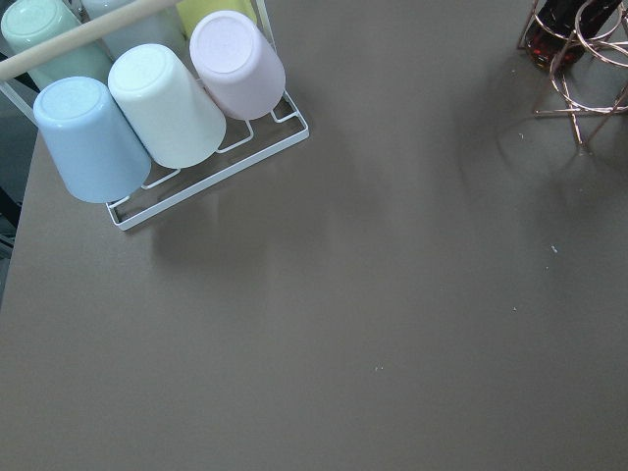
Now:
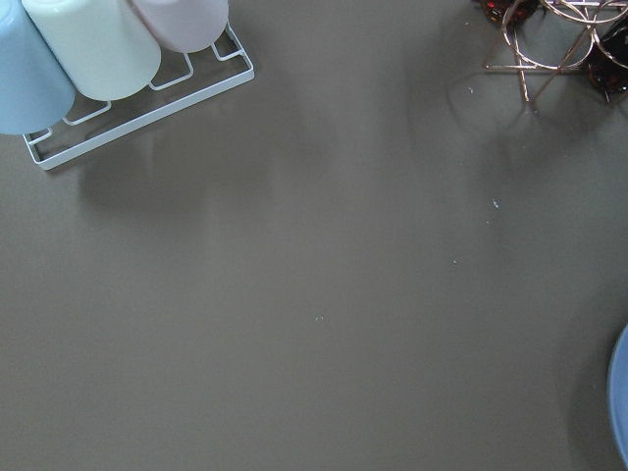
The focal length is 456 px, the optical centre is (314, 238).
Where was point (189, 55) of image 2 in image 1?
[251, 121]
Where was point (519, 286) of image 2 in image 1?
[585, 332]
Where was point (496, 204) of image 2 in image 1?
[554, 249]
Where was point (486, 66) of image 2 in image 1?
[535, 111]
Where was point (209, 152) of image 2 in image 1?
[269, 208]
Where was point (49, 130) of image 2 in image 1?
[128, 196]
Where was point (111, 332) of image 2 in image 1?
[182, 381]
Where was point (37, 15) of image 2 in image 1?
[122, 100]
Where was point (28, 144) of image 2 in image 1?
[109, 208]
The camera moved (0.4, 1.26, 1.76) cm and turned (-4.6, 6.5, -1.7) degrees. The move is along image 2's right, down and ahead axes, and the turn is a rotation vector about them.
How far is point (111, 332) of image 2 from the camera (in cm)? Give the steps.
In image 1: (182, 381)
Lens distortion: small
Corrected for the turn = (182, 381) rotated by (4.6, -6.5, 1.7) degrees = (124, 342)
Disparity in x = 124 - 111 = 13 px
Pixels from centre = 124 - 314 = -190 px
Depth = (focal length * move right - pixels from centre * move ahead) / disparity = (456 * 0.4 - (-190) * 1.76) / 13 = (182.4 - (-334.4)) / 13 = 516.8 / 13 = 39.8 cm
